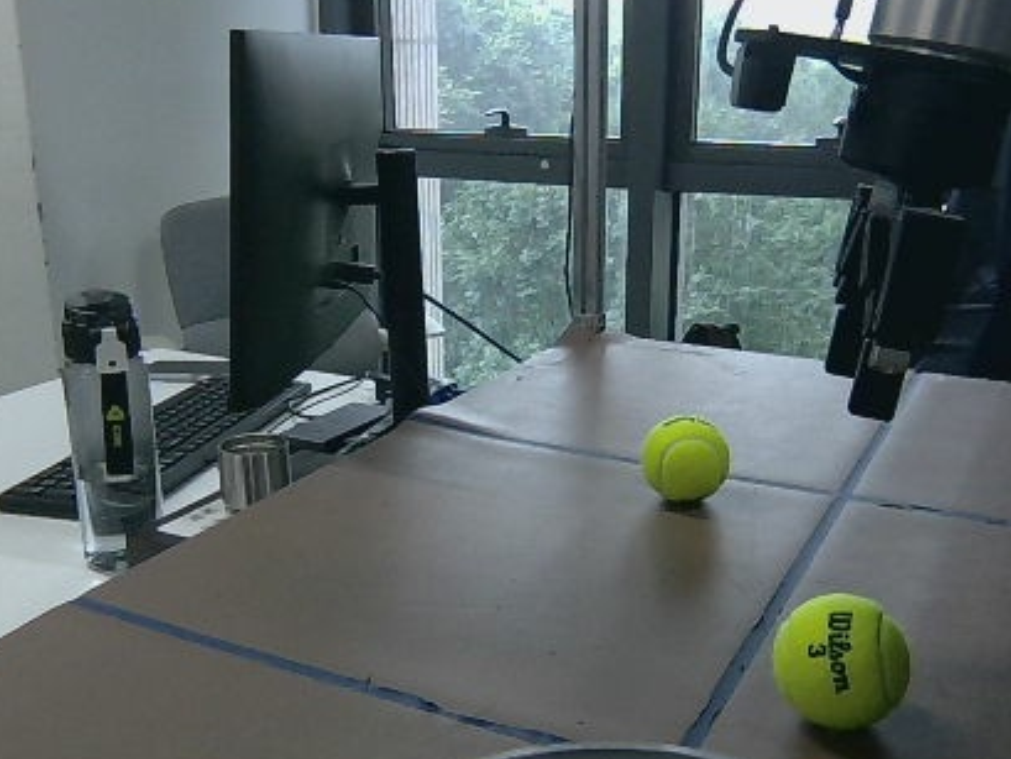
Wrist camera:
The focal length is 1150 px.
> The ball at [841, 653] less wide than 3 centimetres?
no
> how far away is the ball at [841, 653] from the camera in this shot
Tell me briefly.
Looks like 57.0 centimetres.
